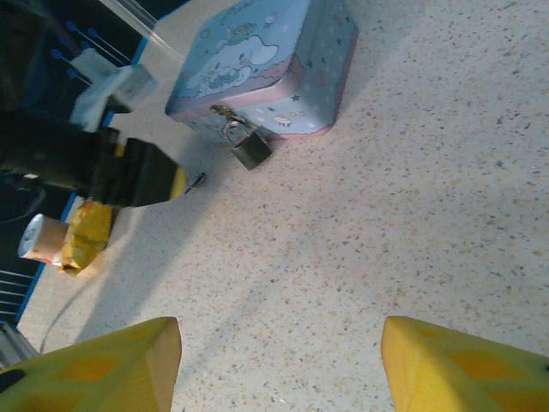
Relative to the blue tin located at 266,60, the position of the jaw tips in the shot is lower.
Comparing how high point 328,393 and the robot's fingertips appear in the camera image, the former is lower.
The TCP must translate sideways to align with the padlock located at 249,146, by 29 millimeters to the left.
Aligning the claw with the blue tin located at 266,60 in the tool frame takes 10 millimeters to the left and 60 millimeters up.
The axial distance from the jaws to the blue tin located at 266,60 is 231 millimeters.
